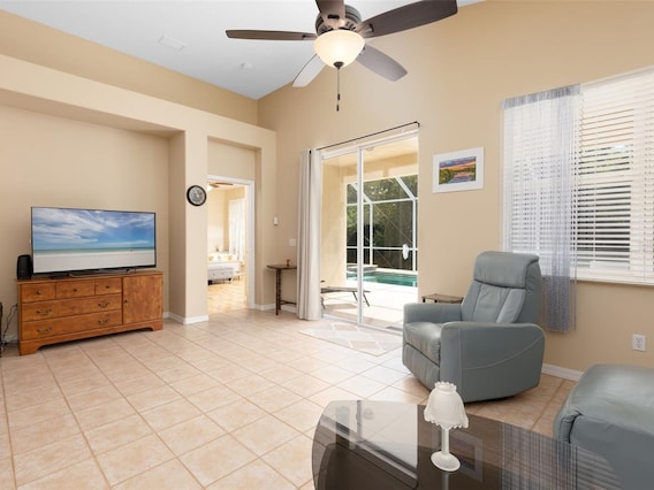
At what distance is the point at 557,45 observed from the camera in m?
3.05

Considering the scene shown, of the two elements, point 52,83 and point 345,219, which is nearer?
point 52,83

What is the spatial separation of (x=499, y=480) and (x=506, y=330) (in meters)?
1.40

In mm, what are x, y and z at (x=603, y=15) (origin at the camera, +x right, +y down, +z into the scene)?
(2215, -1844, 2848)

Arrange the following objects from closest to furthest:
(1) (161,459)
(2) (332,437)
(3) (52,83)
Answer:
(2) (332,437) → (1) (161,459) → (3) (52,83)

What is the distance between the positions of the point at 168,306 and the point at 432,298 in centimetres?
379

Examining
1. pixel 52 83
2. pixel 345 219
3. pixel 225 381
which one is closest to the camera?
pixel 225 381

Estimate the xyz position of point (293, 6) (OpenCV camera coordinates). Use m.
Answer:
(-0.37, -2.55, 3.63)

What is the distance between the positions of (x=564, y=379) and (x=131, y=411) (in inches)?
138

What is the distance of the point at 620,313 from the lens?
285 centimetres

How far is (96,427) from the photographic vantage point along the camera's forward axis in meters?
2.10

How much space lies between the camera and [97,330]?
12.6 feet

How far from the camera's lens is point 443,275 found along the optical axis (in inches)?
150

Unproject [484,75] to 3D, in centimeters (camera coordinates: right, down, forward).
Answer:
(156, -169, 347)

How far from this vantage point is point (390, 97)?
4.23 meters

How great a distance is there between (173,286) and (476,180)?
4223 mm

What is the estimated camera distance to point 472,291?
3.16 m

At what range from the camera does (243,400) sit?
8.23 feet

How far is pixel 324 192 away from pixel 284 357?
9.41 ft

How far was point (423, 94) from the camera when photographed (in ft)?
12.9

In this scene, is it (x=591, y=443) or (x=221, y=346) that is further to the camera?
(x=221, y=346)

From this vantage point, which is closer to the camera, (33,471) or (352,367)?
(33,471)

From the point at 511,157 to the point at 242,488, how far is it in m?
3.37
